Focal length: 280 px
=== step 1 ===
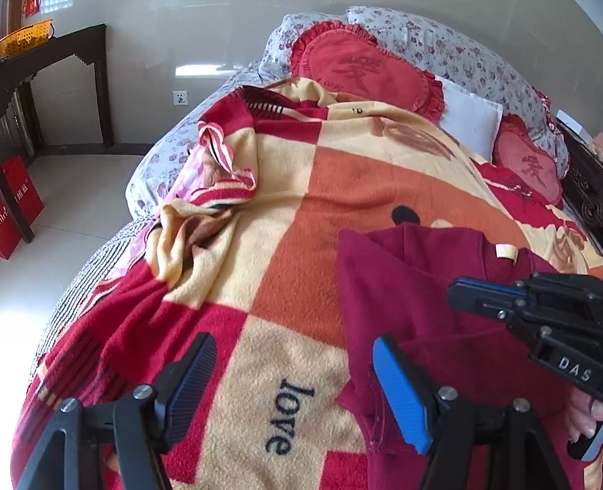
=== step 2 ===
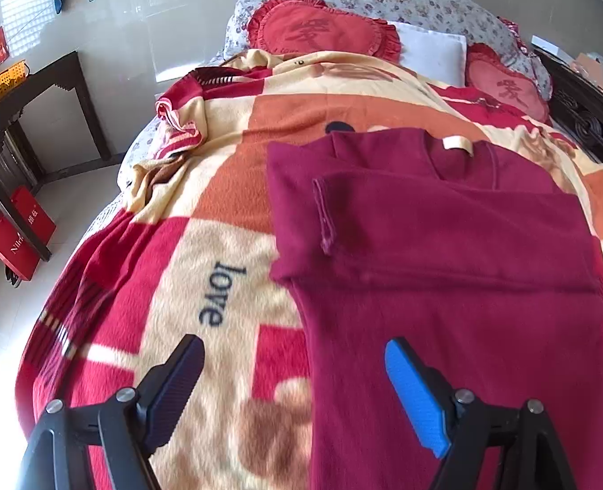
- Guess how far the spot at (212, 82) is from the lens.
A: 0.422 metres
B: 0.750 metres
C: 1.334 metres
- A: 0.422 metres
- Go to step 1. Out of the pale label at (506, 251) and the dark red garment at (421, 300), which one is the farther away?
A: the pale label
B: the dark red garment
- A: the pale label
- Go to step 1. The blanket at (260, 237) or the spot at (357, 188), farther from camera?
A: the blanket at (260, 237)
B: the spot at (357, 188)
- B: the spot at (357, 188)
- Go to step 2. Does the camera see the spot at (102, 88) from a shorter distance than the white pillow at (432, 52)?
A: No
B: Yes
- A: No
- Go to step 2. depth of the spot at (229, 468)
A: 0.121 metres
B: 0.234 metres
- A: 0.121 metres
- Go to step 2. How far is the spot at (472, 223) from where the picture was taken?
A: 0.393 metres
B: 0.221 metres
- B: 0.221 metres
